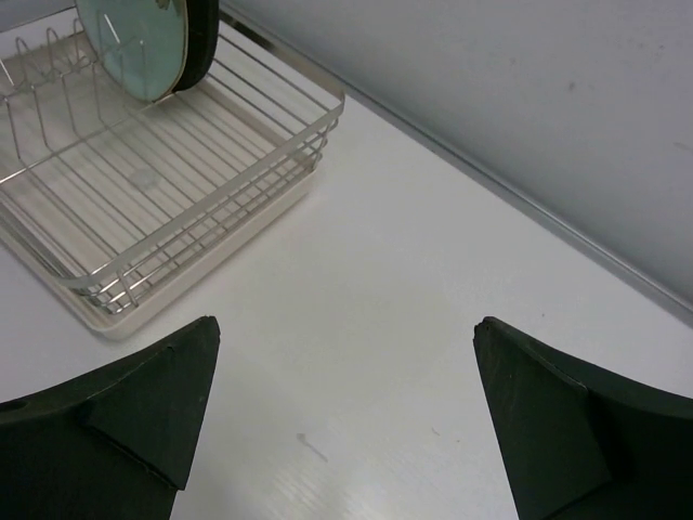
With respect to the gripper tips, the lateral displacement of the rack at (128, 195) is 245 mm left.
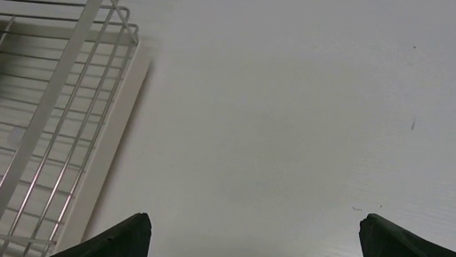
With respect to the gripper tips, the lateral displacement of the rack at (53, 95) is 171 mm left.
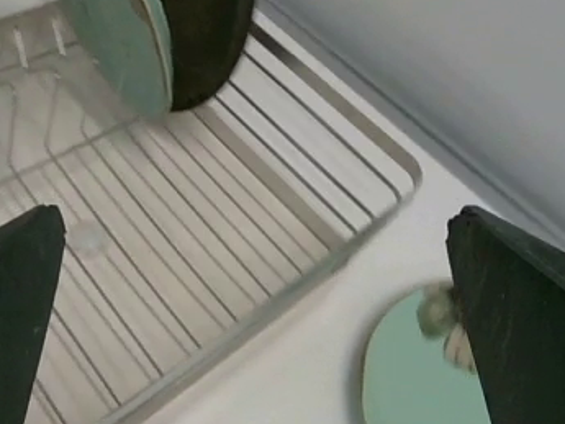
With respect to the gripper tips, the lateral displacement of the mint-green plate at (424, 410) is 113 mm right.
